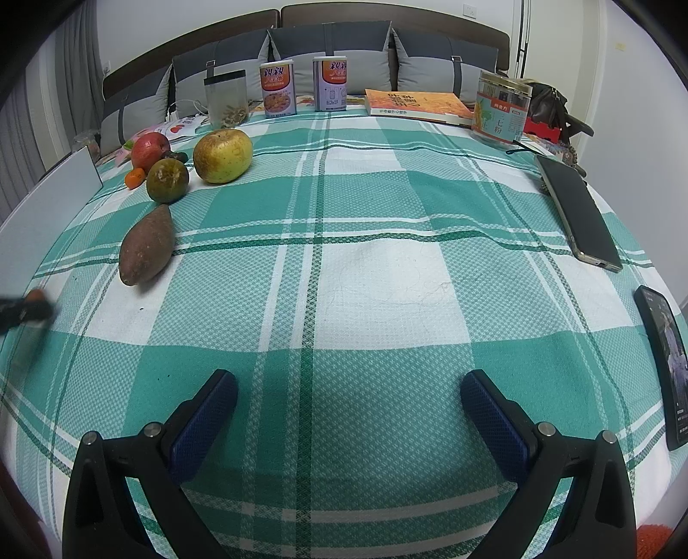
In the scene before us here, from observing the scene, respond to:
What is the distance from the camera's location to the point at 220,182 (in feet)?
0.748

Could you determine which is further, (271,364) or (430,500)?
(271,364)

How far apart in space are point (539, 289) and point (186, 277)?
0.761 ft

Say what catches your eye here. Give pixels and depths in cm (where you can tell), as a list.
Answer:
- white board (51, 193)
- book (417, 105): 38.7 cm
- clear bag (226, 100)
- jar (501, 112): 27.8 cm

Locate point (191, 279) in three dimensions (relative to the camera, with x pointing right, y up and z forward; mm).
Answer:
(-101, 10, 150)

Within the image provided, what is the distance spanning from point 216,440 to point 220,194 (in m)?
0.211

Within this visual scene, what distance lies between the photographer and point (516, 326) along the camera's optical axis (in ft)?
0.411

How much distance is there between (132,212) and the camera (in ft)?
0.705

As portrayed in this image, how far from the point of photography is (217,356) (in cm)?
11.6

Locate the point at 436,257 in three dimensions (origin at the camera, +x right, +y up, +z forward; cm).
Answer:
(5.5, 2.4, 15.8)

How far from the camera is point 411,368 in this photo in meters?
0.114

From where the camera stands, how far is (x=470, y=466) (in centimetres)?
8.4

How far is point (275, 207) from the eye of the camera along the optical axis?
0.196m

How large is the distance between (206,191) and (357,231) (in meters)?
0.167

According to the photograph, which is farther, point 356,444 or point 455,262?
point 455,262

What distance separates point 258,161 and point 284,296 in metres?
0.207

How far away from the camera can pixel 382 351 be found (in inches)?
4.70
